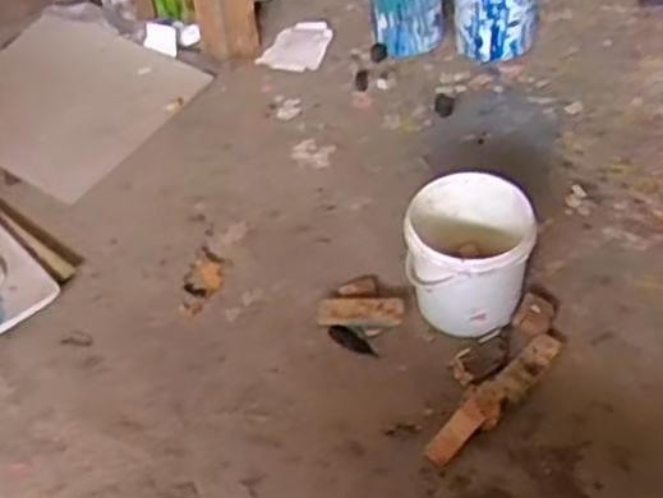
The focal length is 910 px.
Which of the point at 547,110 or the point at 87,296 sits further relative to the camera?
the point at 547,110

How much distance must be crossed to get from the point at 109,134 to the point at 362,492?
55.5 centimetres

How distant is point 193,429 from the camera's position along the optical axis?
34.25 inches

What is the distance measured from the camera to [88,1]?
4.068 feet

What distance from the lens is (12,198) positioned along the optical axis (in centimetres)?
106.7

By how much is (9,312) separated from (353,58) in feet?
1.803

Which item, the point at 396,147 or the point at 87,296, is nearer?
the point at 87,296

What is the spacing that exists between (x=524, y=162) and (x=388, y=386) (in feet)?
1.104

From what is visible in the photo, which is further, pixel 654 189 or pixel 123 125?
pixel 123 125

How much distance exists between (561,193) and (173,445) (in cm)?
50.2

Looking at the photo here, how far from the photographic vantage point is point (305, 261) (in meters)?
0.977

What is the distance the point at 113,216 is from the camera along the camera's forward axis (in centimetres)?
104.2

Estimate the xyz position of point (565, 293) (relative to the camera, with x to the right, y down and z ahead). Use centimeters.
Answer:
(24.2, 4.5, 93.7)

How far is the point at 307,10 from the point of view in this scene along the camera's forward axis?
129.6cm

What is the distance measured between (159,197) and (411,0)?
15.73 inches

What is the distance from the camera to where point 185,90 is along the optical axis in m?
1.159

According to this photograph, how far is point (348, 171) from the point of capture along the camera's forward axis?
1066mm

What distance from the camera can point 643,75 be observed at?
43.88 inches

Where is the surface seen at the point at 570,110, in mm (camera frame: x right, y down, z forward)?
(289, -168, 1090)

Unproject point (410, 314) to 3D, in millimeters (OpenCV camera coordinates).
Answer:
(81, 68, 934)

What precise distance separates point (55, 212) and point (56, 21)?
32.6cm
